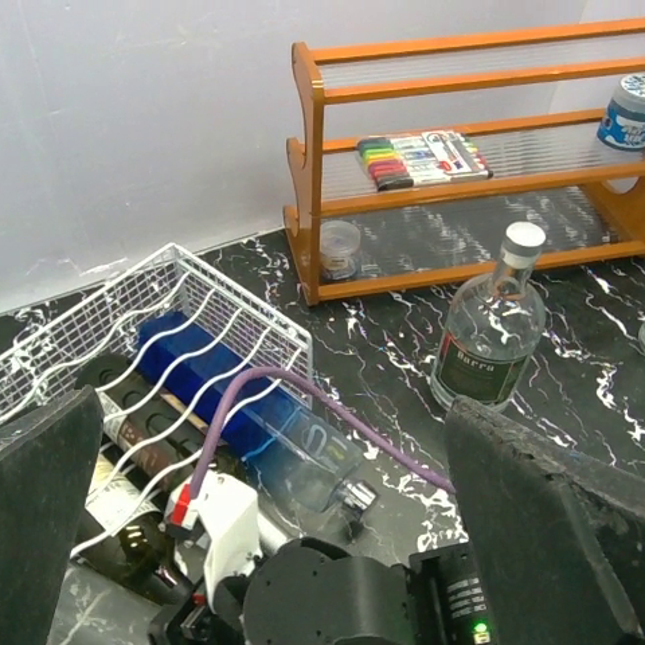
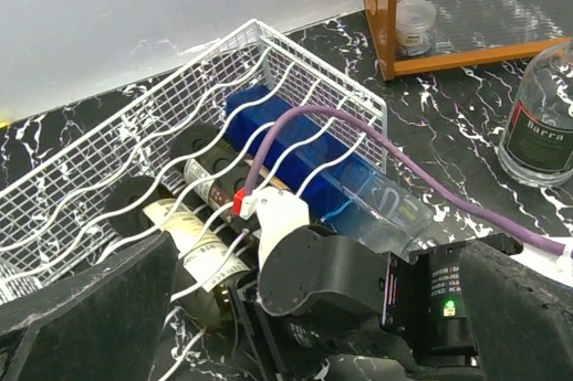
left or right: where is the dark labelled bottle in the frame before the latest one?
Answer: left
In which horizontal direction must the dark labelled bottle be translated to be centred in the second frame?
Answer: left
